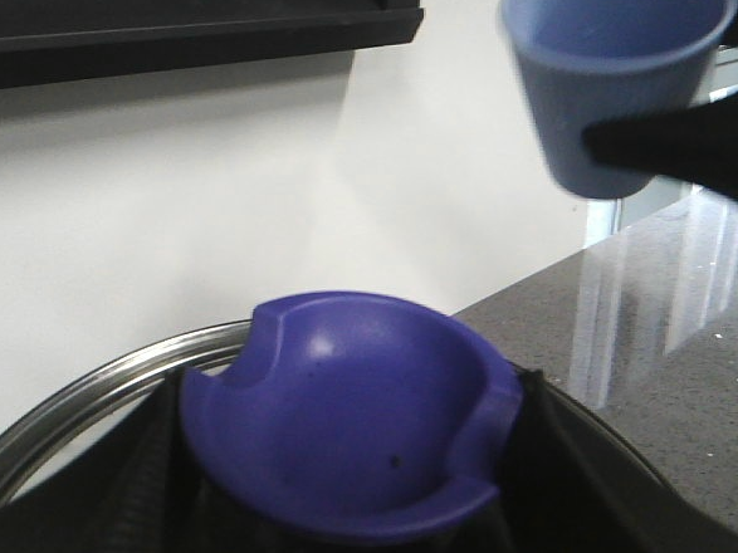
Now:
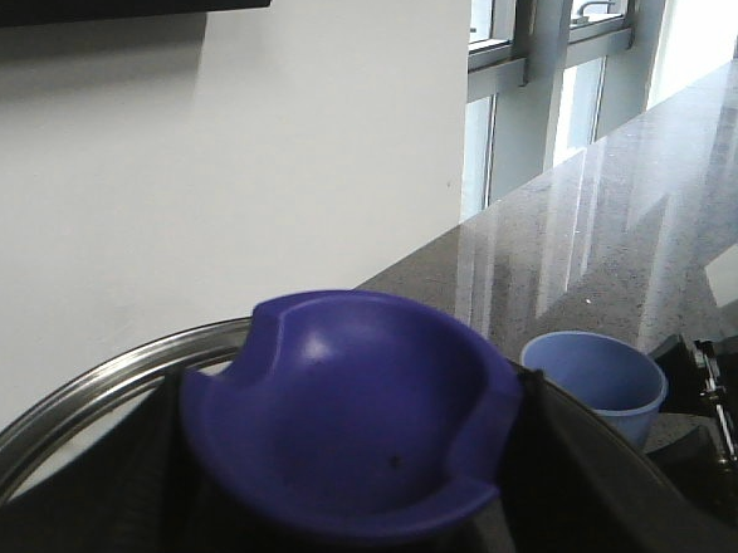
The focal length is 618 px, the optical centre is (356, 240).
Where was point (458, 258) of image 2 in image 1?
[580, 282]
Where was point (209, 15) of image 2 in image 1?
[356, 52]
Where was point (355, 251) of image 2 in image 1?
[475, 269]
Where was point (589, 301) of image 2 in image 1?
[719, 335]
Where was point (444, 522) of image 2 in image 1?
on the gripper
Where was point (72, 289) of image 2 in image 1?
[228, 285]
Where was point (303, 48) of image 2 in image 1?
[438, 77]
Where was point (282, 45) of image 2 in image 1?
[418, 75]
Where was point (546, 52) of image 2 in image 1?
hidden
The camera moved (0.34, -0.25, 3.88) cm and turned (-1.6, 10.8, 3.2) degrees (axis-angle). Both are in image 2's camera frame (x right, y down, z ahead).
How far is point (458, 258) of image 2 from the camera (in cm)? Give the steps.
Same point in image 1: (580, 282)
Lens distortion: small
Without the rotation = (580, 282) rotated by (1.6, -10.8, -3.2) degrees = (456, 254)
Parallax in y = 254 - 258 = -4 px, too small to triangulate
Depth ~ 74.9 cm
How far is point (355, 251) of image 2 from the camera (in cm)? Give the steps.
Same point in image 1: (475, 269)
Lens distortion: small
Without the rotation = (475, 269) rotated by (1.6, -10.8, -3.2) degrees = (358, 248)
Parallax in x = 358 - 355 = 3 px, too small to triangulate
Depth ~ 66.3 cm
